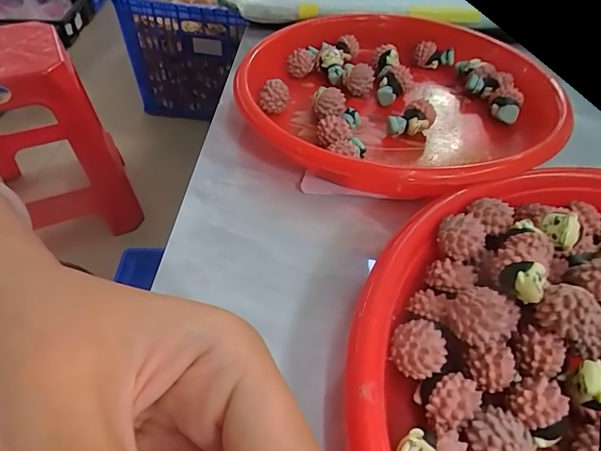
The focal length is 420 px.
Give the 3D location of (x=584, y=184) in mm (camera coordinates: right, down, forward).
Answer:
(139, -20, 207)

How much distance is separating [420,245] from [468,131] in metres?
0.131

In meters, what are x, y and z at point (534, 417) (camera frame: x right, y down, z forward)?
(0.076, 0.062, 0.137)

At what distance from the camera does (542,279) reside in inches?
5.98

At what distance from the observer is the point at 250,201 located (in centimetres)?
22.6

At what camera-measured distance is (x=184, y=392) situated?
96 millimetres

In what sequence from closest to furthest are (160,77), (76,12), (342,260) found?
(342,260), (160,77), (76,12)

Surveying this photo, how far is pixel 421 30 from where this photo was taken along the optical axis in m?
0.333

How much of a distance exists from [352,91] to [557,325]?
193 mm

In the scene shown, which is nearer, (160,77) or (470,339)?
(470,339)

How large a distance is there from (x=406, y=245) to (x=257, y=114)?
0.110 metres

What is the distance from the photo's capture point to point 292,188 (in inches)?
9.18

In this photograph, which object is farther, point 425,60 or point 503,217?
point 425,60

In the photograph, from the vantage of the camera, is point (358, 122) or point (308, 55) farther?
point (308, 55)

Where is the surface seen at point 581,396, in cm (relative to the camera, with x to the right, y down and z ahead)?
(9.5, 5.8, 14.3)

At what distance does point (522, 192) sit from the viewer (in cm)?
20.3

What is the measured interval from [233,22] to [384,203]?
139.6 cm

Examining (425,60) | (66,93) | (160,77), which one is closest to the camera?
(425,60)

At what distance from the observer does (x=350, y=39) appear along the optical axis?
31.6 cm

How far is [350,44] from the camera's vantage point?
0.320 meters

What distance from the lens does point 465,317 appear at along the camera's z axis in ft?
0.477

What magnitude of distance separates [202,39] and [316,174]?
145.4cm

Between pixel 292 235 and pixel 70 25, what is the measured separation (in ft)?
8.362
